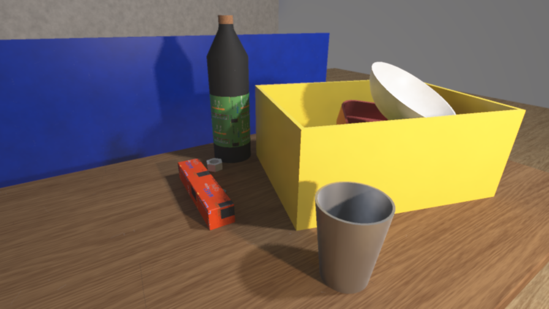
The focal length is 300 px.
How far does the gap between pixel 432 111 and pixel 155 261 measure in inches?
22.49

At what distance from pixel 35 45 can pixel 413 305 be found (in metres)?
0.894

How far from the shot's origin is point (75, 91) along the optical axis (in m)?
0.757

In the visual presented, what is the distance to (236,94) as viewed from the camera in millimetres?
630

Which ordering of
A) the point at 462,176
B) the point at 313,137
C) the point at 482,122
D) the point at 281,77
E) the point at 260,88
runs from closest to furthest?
the point at 313,137, the point at 482,122, the point at 462,176, the point at 260,88, the point at 281,77

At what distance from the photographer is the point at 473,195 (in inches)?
21.86

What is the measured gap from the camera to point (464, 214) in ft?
1.701

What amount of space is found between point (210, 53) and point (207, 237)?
36.8cm

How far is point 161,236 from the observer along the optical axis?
45.9 centimetres

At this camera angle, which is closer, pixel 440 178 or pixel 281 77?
pixel 440 178

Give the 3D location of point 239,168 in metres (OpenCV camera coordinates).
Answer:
(-0.079, 0.031, 0.669)

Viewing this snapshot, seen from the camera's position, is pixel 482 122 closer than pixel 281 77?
Yes

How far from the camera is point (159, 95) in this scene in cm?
87.2

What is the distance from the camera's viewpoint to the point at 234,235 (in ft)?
1.515

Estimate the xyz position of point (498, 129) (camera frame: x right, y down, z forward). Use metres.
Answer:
(0.377, -0.042, 0.503)

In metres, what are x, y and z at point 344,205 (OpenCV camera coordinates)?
(0.093, 0.068, 0.396)

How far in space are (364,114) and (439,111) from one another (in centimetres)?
16.3

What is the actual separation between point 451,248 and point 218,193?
0.369m

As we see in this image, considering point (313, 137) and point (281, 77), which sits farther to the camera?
point (281, 77)

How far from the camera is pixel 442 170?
0.506m

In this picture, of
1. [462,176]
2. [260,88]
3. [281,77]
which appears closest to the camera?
[462,176]

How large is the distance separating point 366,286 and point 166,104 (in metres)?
0.748

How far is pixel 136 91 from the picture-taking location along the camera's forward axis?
835 millimetres
